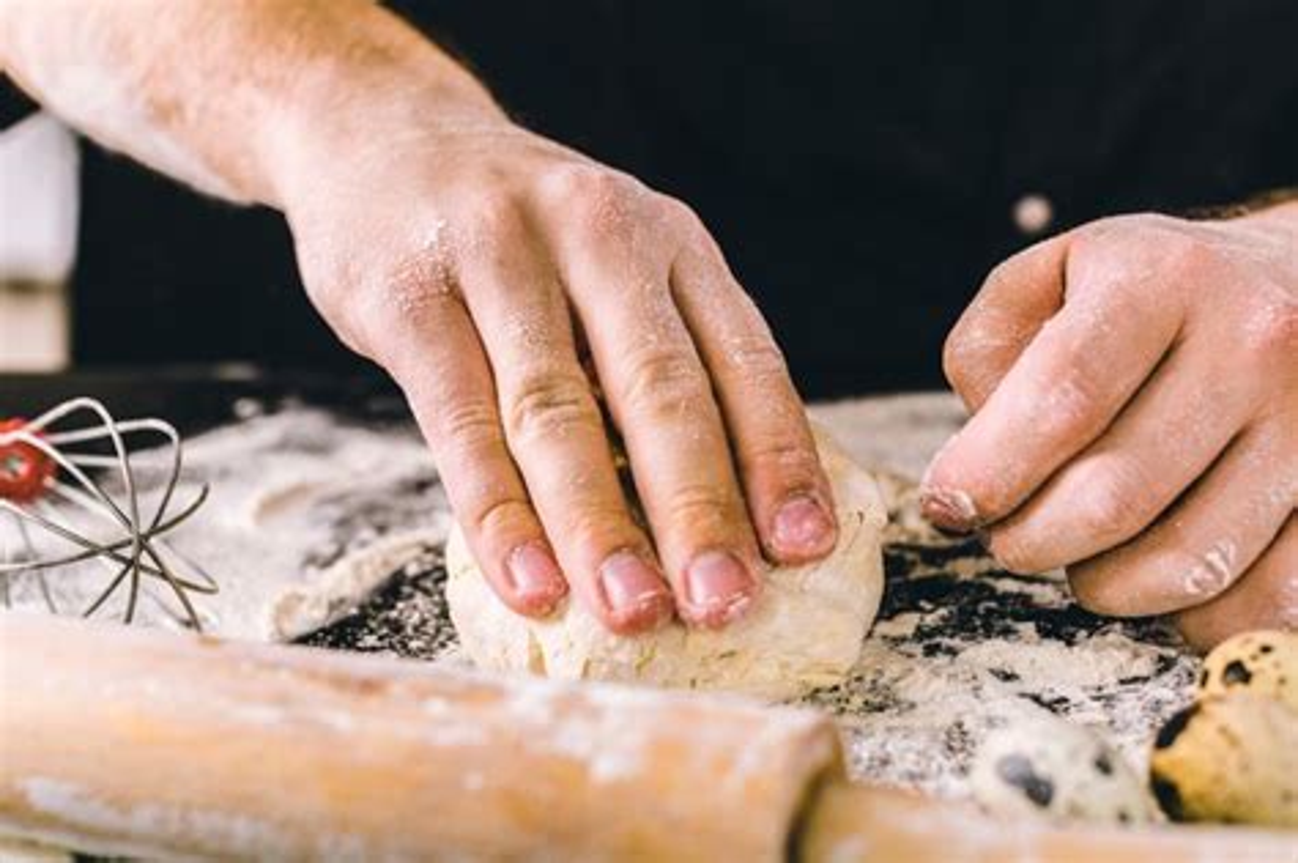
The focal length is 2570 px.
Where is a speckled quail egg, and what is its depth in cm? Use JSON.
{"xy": [1058, 776], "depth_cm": 44.3}
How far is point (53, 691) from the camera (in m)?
0.449
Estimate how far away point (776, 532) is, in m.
0.514
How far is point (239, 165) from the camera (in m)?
0.657
